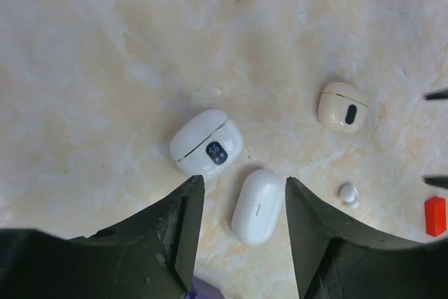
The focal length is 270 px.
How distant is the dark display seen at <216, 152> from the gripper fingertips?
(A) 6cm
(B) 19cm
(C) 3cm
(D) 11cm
(A)

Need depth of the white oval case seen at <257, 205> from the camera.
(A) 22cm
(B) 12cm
(A)

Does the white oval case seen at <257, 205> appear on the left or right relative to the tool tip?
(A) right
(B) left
(A)

